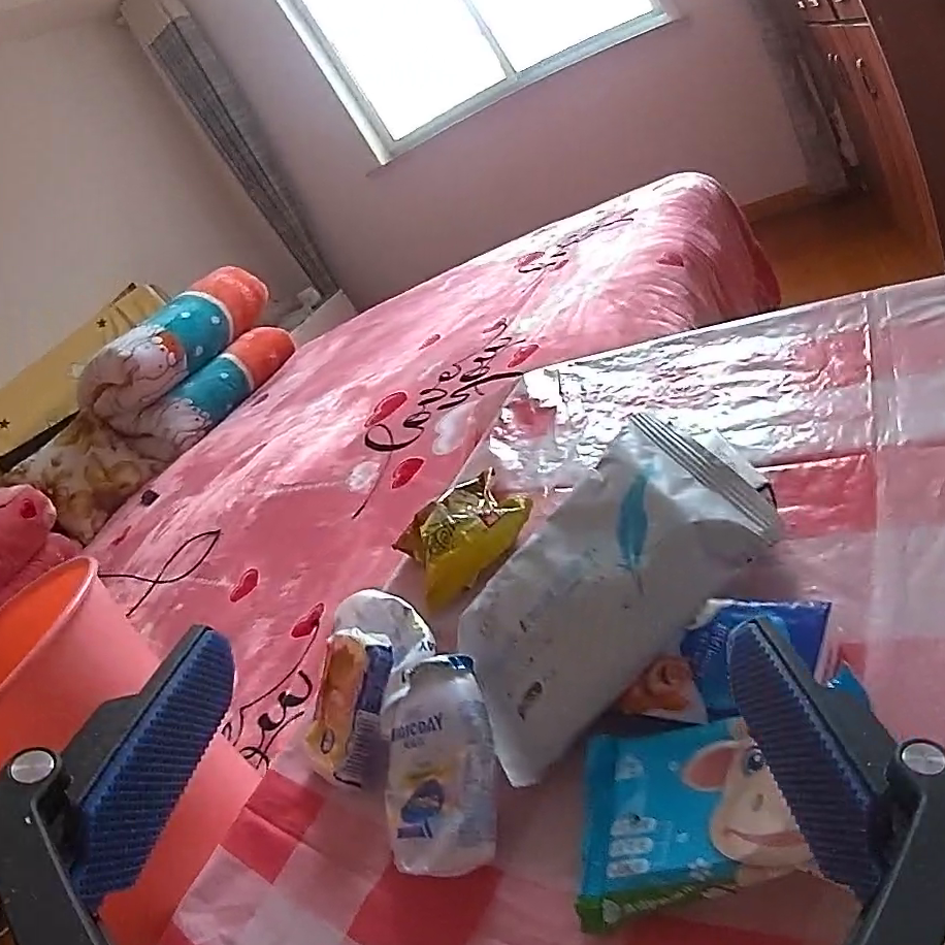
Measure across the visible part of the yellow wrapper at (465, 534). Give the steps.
True size ≈ 7.1 cm
Endpoints: (421, 564), (522, 496)
Apparent size = √((522 - 421)² + (564 - 496)²) = 122 px
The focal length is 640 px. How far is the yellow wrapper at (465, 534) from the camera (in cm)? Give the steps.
Distance = focal length · true size / apparent size = 640 · 7.1 / 122 = 37.2 cm
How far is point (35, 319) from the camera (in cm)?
195.7
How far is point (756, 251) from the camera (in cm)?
141.2
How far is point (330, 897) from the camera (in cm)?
22.0
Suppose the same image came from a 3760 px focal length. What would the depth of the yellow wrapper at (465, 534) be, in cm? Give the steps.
Distance = focal length · true size / apparent size = 3760 · 7.1 / 122 = 218.8 cm
